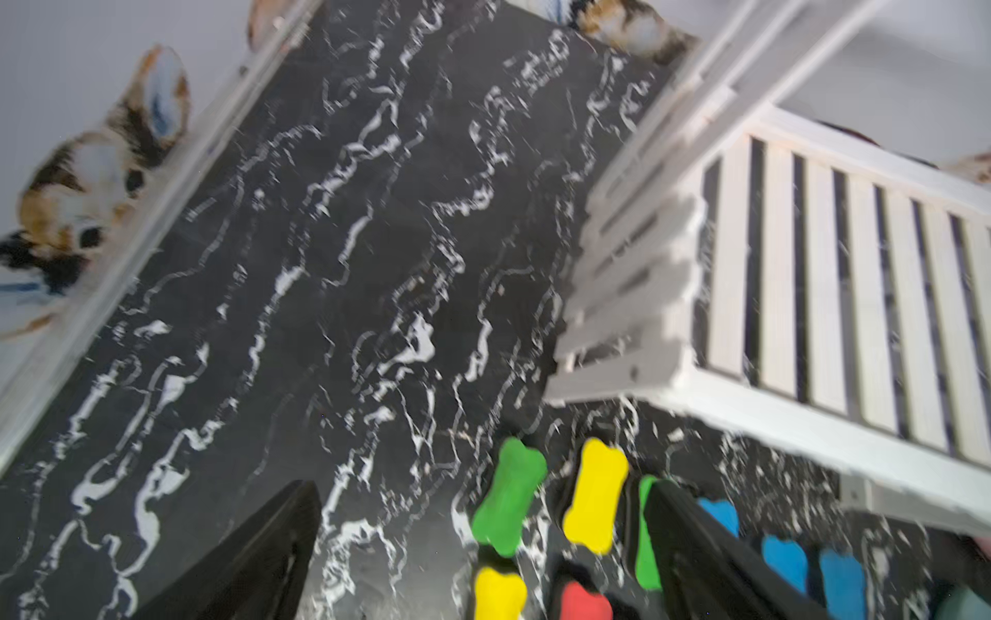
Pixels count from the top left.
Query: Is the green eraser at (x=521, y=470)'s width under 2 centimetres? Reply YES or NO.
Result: NO
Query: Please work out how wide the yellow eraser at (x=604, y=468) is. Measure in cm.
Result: About 3.6 centimetres.
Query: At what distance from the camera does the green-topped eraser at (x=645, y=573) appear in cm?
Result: I'd estimate 25.8 centimetres.
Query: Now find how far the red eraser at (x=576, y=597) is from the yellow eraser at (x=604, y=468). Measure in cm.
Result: 8.4 centimetres
